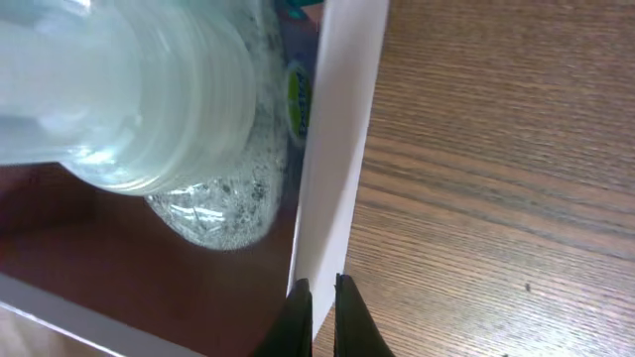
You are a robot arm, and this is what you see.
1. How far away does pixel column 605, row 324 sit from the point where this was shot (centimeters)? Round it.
I'd estimate 15 centimeters.
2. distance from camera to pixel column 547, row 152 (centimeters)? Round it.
I'd say 15 centimeters.
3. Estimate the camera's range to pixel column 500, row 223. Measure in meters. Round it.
Depth: 0.16 meters.
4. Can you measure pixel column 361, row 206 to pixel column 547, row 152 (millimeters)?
I get 91 millimeters.
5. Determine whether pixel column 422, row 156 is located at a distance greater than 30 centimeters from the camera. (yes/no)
no
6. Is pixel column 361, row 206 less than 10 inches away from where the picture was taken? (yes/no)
yes
